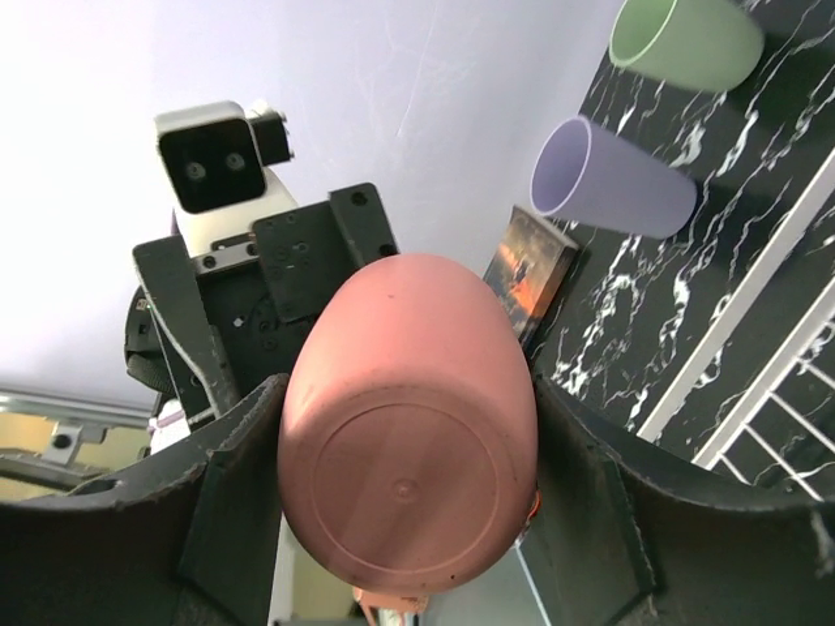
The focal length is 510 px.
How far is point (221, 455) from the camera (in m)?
0.09
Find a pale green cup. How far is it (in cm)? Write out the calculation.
Position in the image: (692, 44)
Opposite edges: (609, 46), (763, 46)
Apparent span = 763 − 609 = 154 px
True span ≈ 12.1 cm
Distance = focal length × true span / apparent span = 510 × 12.1 / 154 = 40.1 cm
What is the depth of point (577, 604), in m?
0.10
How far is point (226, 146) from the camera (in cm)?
23.0
